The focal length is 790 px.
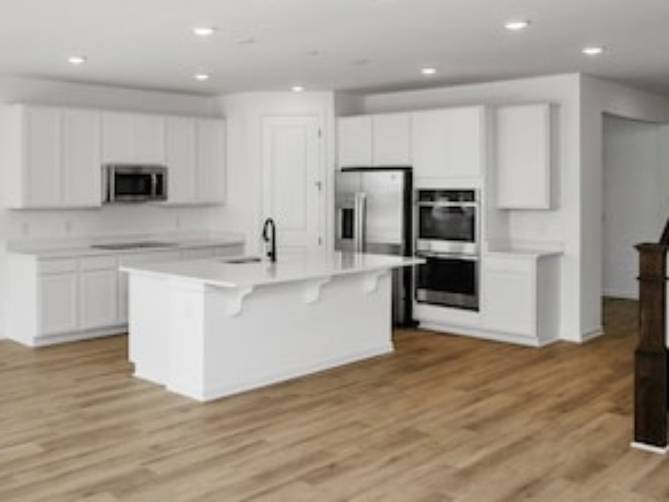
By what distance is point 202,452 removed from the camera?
4404mm

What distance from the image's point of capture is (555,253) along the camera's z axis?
7.75 meters

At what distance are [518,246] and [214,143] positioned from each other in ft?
10.8

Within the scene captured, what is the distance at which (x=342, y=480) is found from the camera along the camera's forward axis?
13.6 feet

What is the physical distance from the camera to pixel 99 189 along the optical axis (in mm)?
7454

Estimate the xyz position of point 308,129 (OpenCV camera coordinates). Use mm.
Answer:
(-298, -1318, 8541)

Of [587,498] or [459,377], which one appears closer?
[587,498]

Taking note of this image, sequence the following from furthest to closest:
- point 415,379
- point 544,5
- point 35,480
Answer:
1. point 415,379
2. point 544,5
3. point 35,480

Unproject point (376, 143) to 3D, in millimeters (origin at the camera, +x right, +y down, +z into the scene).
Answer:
(411, -1126, 8320)

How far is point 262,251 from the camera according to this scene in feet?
28.0

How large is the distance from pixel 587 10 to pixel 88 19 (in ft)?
9.72

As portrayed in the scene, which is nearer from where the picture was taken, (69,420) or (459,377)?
(69,420)

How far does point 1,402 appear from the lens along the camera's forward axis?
202 inches

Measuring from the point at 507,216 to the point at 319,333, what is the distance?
278 cm

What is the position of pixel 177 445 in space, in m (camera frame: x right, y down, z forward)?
(-0.90, 1.09, 4.49)

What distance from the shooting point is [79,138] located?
7.20 metres

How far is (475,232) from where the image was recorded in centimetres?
785

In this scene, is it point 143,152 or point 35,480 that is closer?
point 35,480

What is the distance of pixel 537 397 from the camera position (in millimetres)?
5859

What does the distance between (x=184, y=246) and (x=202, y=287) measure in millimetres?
2752

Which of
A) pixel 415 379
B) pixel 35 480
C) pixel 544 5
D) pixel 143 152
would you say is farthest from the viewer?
pixel 143 152

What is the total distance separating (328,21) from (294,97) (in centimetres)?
372

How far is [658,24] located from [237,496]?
12.9 feet
